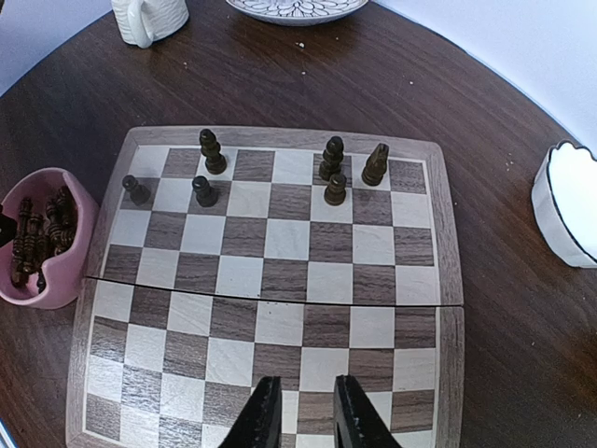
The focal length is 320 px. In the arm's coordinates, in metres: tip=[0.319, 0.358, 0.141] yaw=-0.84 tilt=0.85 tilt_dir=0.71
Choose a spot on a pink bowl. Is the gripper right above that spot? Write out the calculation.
Pink bowl: at (62, 270)
Where the gripper would land: (303, 376)
Offset right in the picture ≈ -0.177 m
Offset up in the picture ≈ 0.058 m
Picture right, in the arm's axes = (cos(yaw), sin(yaw)) = (cos(-0.84), sin(-0.84)) = (0.667, -0.745)
Picture up, in the arm's axes = (-sin(yaw), cos(yaw)) = (0.745, 0.667)
Move = offset right × picture right + offset up × picture up = -0.177 × (0.667, -0.745) + 0.058 × (0.745, 0.667) = (-0.075, 0.171) m
New position = tip + move = (0.319, 0.358) + (-0.075, 0.171) = (0.244, 0.529) m
Length of the move = √((-0.075)² + 0.171²) = 0.187 m
Lined up (within 0.02 m)? 0.187 ≥ 0.02, so no
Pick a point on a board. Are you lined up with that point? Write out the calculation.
Board: at (297, 288)
Where the gripper would land: (303, 376)
Offset right in the picture ≈ -0.004 m
Offset up in the picture ≈ 0.059 m
Picture right, in the arm's axes = (cos(yaw), sin(yaw)) = (cos(-0.84), sin(-0.84)) = (0.667, -0.745)
Picture up, in the arm's axes = (-sin(yaw), cos(yaw)) = (0.745, 0.667)
Move = offset right × picture right + offset up × picture up = -0.004 × (0.667, -0.745) + 0.059 × (0.745, 0.667) = (0.041, 0.042) m
New position = tip + move = (0.319, 0.358) + (0.041, 0.042) = (0.360, 0.400) m
Length of the move = √(0.041² + 0.042²) = 0.059 m
Lined up (within 0.02 m)? 0.059 ≥ 0.02, so no
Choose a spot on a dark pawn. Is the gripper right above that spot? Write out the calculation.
Dark pawn: at (210, 147)
Where the gripper would land: (303, 376)
Offset right in the picture ≈ -0.065 m
Offset up in the picture ≈ 0.149 m
Picture right, in the arm's axes = (cos(yaw), sin(yaw)) = (cos(-0.84), sin(-0.84)) = (0.667, -0.745)
Picture up, in the arm's axes = (-sin(yaw), cos(yaw)) = (0.745, 0.667)
Move = offset right × picture right + offset up × picture up = -0.065 × (0.667, -0.745) + 0.149 × (0.745, 0.667) = (0.068, 0.148) m
New position = tip + move = (0.319, 0.358) + (0.068, 0.148) = (0.387, 0.506) m
Length of the move = √(0.068² + 0.148²) = 0.163 m
Lined up (within 0.02 m)? 0.163 ≥ 0.02, so no
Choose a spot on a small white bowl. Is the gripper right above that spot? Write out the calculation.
Small white bowl: at (564, 190)
Where the gripper would land: (303, 376)
Offset right in the picture ≈ 0.291 m
Offset up in the picture ≈ 0.153 m
Picture right, in the arm's axes = (cos(yaw), sin(yaw)) = (cos(-0.84), sin(-0.84)) = (0.667, -0.745)
Picture up, in the arm's axes = (-sin(yaw), cos(yaw)) = (0.745, 0.667)
Move = offset right × picture right + offset up × picture up = 0.291 × (0.667, -0.745) + 0.153 × (0.745, 0.667) = (0.308, -0.115) m
New position = tip + move = (0.319, 0.358) + (0.308, -0.115) = (0.627, 0.243) m
Length of the move = √(0.308² + (-0.115)²) = 0.329 m
Lined up (within 0.02 m)? 0.329 ≥ 0.02, so no
